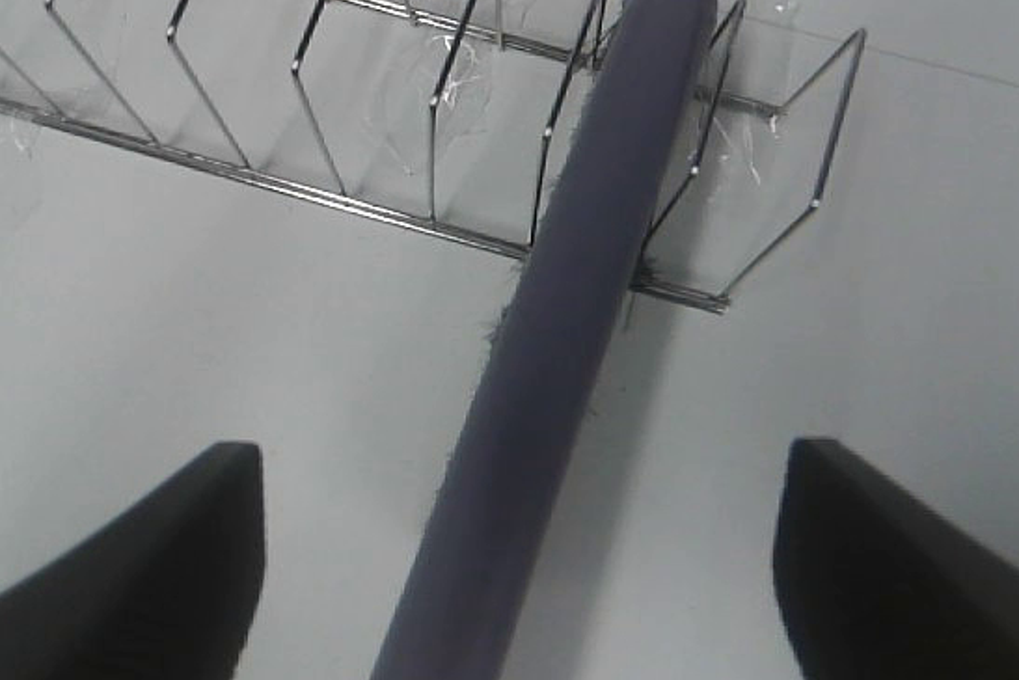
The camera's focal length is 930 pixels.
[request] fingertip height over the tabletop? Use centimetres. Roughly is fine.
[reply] About 23 centimeters.
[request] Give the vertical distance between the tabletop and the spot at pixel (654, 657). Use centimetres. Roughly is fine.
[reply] About 0 centimeters.
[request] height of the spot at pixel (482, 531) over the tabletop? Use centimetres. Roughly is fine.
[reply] About 12 centimeters.
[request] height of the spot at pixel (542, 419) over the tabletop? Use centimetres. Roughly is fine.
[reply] About 12 centimeters.
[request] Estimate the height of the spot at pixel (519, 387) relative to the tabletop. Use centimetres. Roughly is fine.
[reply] About 11 centimeters.
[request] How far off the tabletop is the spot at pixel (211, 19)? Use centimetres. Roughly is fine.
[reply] About 0 centimeters.
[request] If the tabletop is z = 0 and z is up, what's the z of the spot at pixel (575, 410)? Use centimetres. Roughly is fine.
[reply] About 11 centimeters.
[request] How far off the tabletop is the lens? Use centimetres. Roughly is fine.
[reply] About 35 centimeters.
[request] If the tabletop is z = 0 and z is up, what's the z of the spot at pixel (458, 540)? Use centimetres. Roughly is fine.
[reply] About 12 centimeters.
